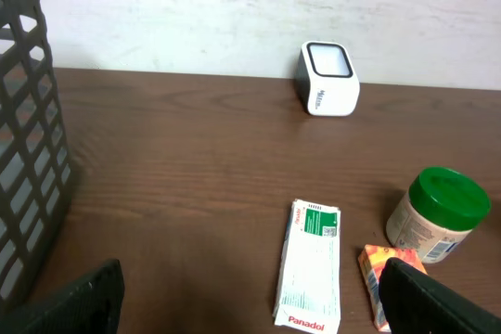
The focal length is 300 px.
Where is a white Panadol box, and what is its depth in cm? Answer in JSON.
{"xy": [308, 295], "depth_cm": 25.6}
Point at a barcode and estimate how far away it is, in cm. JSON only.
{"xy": [328, 231], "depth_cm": 31.0}
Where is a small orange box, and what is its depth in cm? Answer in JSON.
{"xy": [376, 254], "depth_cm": 28.7}
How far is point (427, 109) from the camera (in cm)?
59.4
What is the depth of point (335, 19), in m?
0.560
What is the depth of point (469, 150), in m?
0.497
